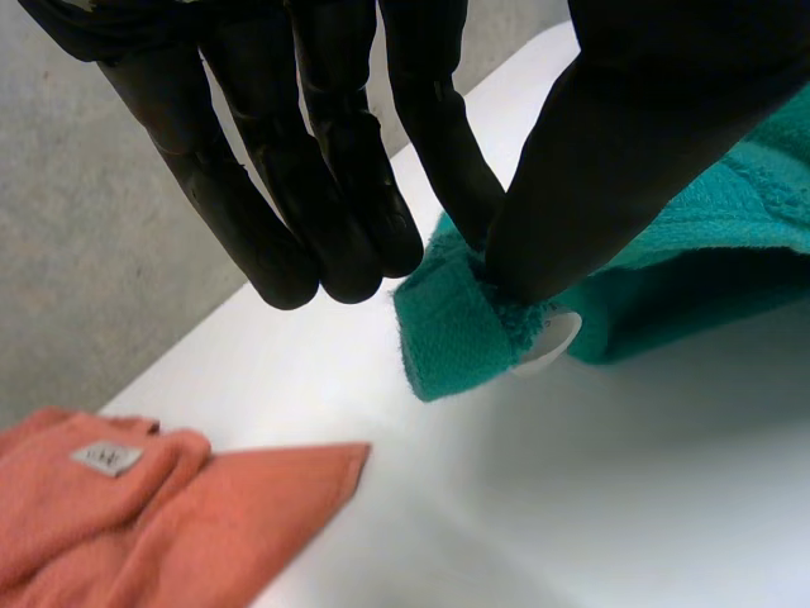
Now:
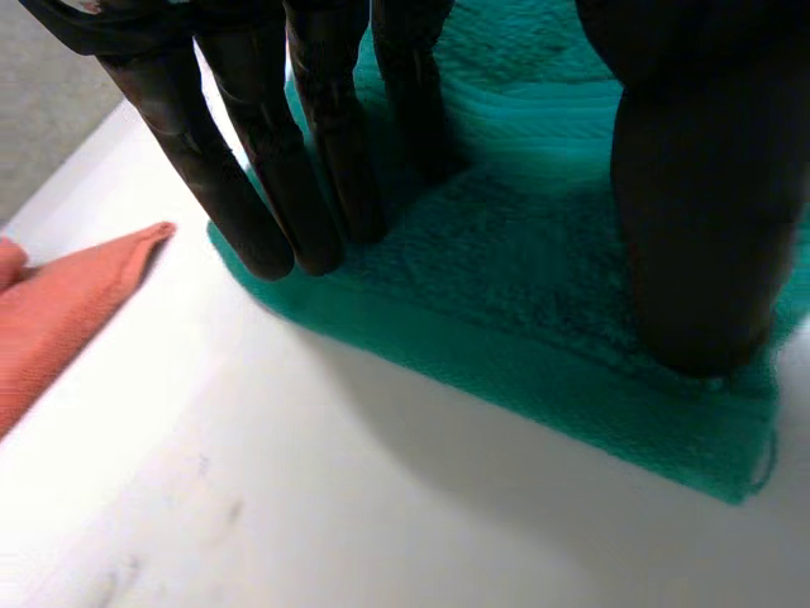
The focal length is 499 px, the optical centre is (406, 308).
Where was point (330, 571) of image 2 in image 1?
out of view
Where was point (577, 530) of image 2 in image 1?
out of view
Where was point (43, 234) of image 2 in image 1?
[190, 415]
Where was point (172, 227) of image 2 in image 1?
[372, 447]
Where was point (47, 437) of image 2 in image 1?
out of view
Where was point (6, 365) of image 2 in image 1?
[240, 558]
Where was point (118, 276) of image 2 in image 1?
[338, 488]
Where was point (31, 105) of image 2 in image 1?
[168, 293]
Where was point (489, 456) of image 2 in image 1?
out of view
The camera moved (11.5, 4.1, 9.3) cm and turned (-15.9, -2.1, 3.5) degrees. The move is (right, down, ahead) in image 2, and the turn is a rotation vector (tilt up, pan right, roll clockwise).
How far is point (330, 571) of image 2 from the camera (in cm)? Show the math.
Same point in image 1: out of view, so can't triangulate
Estimated depth ≈ 11.2 cm
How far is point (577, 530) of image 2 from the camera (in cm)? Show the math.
Same point in image 1: out of view, so can't triangulate
Estimated depth ≈ 9.5 cm
